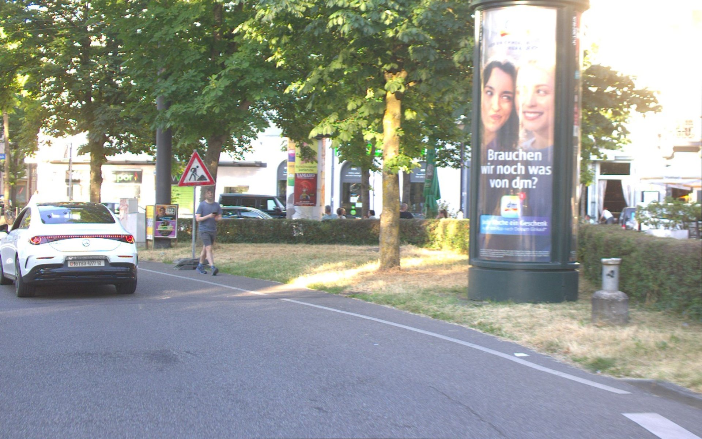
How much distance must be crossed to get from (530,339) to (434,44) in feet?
24.1

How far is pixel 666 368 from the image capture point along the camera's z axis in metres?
10.6

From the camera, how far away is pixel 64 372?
37.4ft

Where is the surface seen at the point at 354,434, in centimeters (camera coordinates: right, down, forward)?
(4, 143, 824)

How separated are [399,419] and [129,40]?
2447 centimetres

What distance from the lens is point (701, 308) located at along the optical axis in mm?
14303

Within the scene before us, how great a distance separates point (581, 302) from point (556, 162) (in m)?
1.91

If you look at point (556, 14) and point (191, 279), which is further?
point (191, 279)

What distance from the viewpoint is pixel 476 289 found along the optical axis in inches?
741

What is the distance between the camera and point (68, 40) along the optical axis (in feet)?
123

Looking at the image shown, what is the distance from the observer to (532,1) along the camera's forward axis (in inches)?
654

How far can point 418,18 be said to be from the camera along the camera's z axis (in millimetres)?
19309

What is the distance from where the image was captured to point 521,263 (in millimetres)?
16784

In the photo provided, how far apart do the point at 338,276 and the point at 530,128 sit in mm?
6442

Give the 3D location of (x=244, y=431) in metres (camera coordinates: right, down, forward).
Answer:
(-0.69, 1.43, 8.36)

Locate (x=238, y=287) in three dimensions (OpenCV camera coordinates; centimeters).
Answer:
(-188, 123, 2144)

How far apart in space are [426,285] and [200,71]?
1135 centimetres

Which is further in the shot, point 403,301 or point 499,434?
point 403,301

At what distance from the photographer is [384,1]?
1928 cm

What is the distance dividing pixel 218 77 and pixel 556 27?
591 inches

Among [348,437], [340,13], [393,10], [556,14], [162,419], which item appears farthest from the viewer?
[340,13]

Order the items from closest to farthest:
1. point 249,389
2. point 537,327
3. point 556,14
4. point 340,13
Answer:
1. point 249,389
2. point 537,327
3. point 556,14
4. point 340,13

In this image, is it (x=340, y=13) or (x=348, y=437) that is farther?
(x=340, y=13)
